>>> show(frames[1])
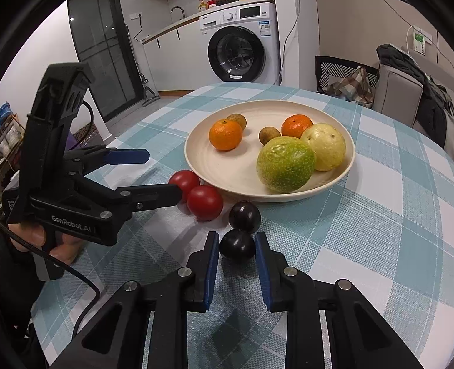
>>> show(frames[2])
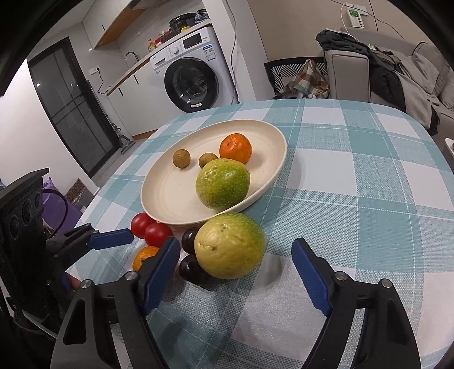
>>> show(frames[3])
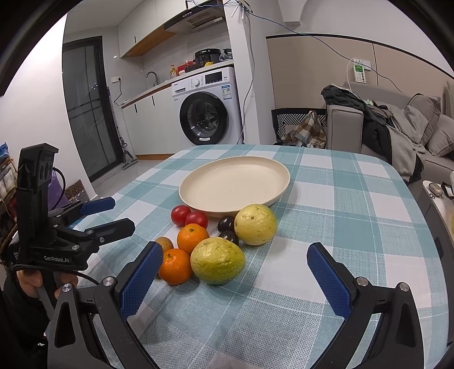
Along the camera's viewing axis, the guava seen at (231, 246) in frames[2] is 10.2 centimetres out.
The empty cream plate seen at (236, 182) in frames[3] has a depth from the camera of 33.4 centimetres.
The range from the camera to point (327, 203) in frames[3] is 25.0 centimetres.
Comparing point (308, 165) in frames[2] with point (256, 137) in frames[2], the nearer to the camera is point (308, 165) in frames[2].
